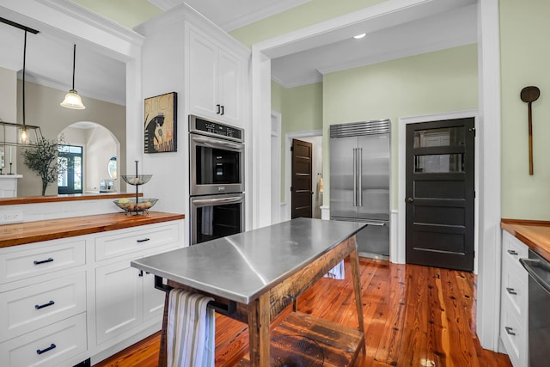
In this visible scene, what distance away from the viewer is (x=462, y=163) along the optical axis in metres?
3.59

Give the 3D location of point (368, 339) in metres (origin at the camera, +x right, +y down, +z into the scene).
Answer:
(0.73, 1.22, 2.10)

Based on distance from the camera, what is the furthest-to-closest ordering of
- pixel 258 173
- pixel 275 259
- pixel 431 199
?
pixel 431 199, pixel 258 173, pixel 275 259

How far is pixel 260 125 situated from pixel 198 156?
0.93m

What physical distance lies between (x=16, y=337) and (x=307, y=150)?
5088 mm

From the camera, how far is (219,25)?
10.4 feet

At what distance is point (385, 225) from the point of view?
3973 millimetres

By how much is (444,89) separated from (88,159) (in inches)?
383

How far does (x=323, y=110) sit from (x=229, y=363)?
3.80 metres

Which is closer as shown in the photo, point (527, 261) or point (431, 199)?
point (527, 261)

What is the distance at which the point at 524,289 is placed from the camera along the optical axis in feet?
4.84

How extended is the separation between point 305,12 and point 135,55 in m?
1.72

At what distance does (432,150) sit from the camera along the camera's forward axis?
147 inches

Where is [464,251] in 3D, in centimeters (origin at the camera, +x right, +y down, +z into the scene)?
(254, 91, 359)

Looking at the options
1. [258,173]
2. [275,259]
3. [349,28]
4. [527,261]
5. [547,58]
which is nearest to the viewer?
[275,259]

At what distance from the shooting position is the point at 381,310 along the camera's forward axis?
99.9 inches

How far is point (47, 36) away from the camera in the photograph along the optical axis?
11.6ft

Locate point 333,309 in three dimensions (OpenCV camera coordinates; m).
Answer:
(0.55, 1.19, 2.54)

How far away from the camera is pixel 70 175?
859cm

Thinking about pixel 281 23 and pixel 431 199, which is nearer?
pixel 281 23

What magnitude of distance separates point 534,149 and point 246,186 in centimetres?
244

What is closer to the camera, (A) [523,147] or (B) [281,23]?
(A) [523,147]

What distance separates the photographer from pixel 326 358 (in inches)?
65.9
